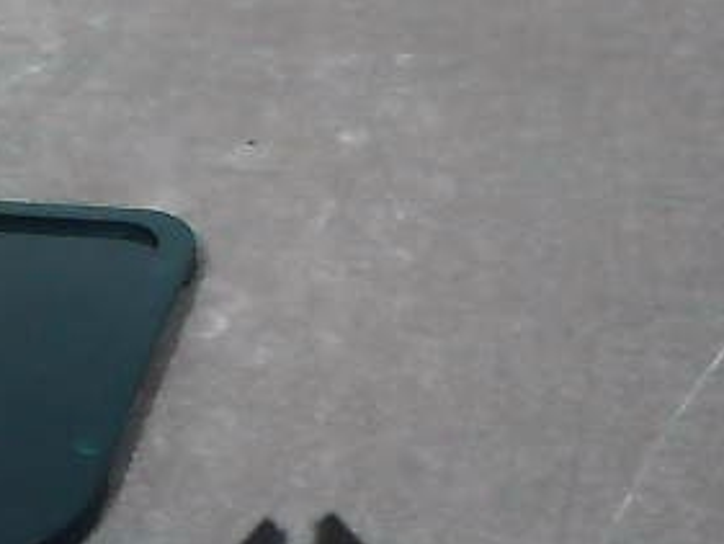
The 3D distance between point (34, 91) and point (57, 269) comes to 6.0 in.
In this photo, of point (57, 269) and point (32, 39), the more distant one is point (32, 39).
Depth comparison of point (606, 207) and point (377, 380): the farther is point (606, 207).
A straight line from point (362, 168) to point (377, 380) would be 5.1 in long.
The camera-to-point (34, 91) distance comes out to 19.5 in.
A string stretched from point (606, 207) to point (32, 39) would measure 11.2 in.
